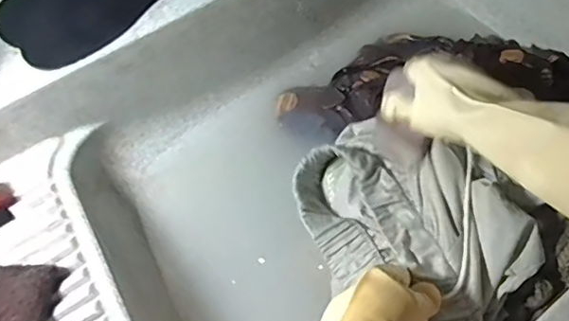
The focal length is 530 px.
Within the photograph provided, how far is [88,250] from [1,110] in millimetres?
159

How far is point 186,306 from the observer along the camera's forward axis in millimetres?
604

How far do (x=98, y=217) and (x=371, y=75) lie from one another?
348 mm

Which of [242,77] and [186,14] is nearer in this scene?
[186,14]

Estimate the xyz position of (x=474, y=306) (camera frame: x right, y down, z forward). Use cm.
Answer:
(17.2, 12.9, 47.1)

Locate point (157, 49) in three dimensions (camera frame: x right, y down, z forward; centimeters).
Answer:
(-13.2, -12.3, 60.2)

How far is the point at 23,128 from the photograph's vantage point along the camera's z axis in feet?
1.915

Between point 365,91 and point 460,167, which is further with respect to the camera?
point 365,91

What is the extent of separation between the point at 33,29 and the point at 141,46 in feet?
0.321

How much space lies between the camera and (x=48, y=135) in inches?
23.79

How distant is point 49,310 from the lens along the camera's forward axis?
1.661 feet

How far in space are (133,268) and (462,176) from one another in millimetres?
339

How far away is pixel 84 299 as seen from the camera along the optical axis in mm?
508

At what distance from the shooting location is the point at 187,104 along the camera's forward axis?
67.5 centimetres

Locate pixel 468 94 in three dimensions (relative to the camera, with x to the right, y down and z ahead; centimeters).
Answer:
(17.1, -6.1, 46.6)

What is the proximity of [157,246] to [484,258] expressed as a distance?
350mm

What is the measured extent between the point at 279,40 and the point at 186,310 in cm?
32.0

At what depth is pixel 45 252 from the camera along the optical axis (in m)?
0.536

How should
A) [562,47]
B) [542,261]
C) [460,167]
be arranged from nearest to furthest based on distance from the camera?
1. [542,261]
2. [460,167]
3. [562,47]

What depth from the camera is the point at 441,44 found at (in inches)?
26.69

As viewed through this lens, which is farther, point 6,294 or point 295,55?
point 295,55

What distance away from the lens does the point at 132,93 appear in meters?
0.628

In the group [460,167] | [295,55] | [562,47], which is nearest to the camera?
[460,167]
